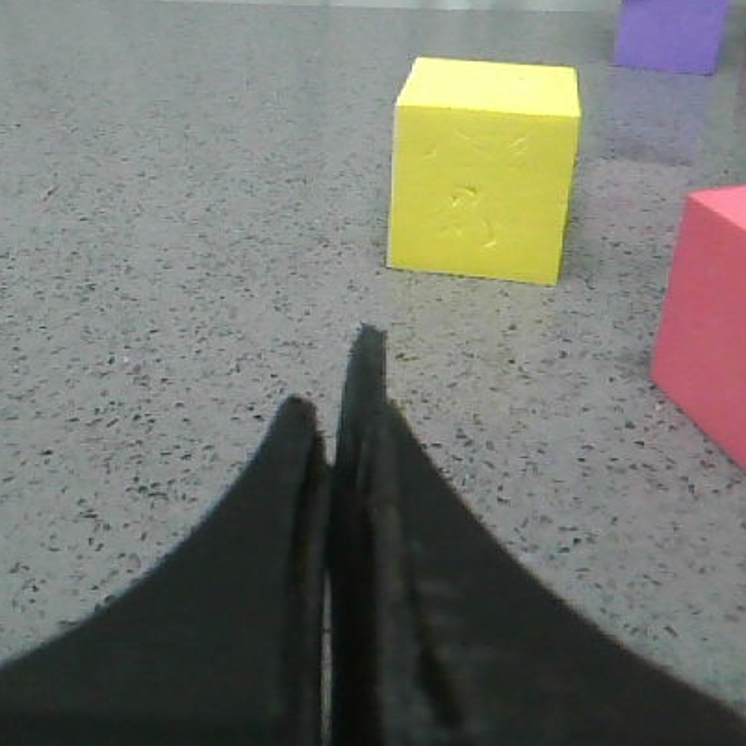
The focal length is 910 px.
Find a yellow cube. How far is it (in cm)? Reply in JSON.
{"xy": [485, 132], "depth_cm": 29.7}
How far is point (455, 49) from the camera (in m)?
0.613
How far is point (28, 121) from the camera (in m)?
0.465
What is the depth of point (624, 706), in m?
0.060
